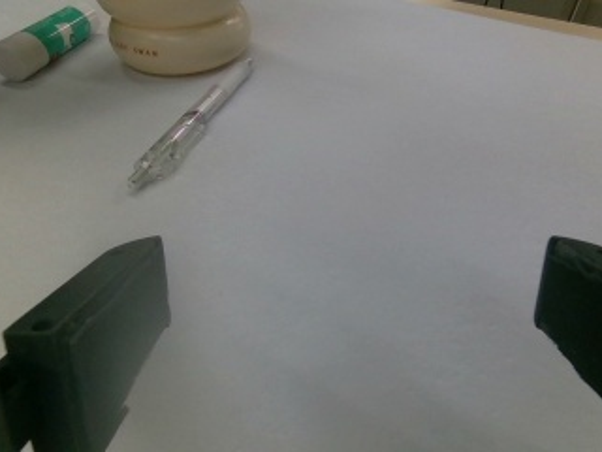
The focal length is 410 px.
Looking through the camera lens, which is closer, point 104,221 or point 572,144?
point 104,221

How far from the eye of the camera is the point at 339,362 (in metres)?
0.135

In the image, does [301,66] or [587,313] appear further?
[301,66]

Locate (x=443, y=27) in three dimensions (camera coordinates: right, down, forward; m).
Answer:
(0.121, -0.169, 0.343)

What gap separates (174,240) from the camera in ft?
0.581

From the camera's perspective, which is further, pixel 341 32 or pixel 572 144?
pixel 341 32

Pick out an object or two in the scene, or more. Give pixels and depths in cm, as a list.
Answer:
- green label (42, 38): 29.9 cm
- holder (179, 36): 26.7 cm

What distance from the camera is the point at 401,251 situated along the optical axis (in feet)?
0.551

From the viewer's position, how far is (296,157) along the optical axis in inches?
8.56

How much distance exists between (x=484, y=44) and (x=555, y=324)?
11.75 inches

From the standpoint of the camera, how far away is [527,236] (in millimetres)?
172

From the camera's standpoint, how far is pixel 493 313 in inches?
5.73

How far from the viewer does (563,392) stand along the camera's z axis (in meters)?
0.124

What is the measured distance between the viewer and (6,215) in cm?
19.2

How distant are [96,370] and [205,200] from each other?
0.137 metres

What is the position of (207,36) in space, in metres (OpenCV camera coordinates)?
(-0.062, -0.127, 0.275)

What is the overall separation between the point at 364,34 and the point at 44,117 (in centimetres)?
24.3

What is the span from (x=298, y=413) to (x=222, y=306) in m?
0.048
